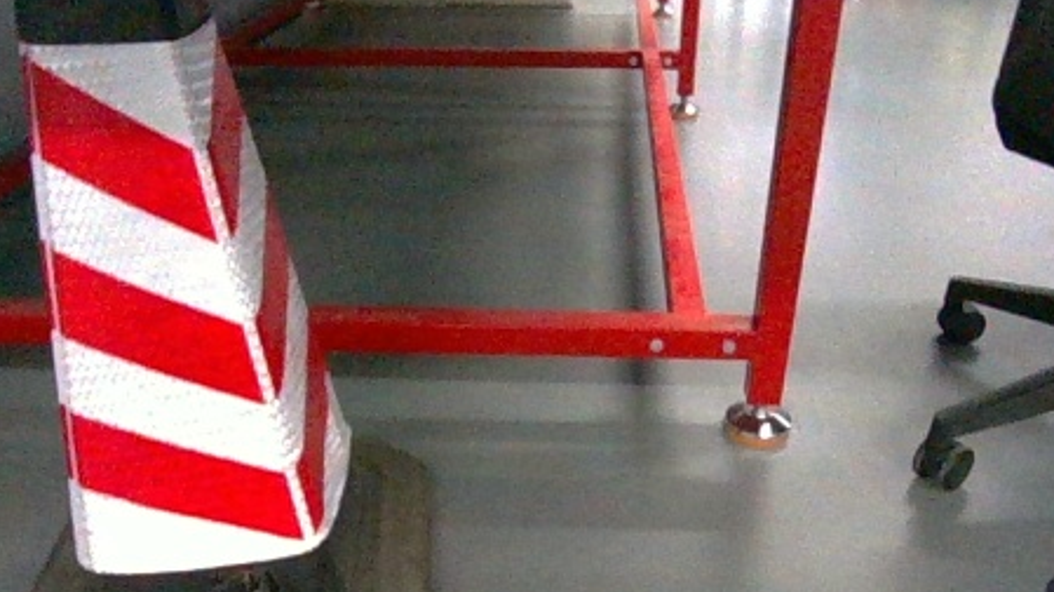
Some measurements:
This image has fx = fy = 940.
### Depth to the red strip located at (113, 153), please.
approximately 0.636 metres

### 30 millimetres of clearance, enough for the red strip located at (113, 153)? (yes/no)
no

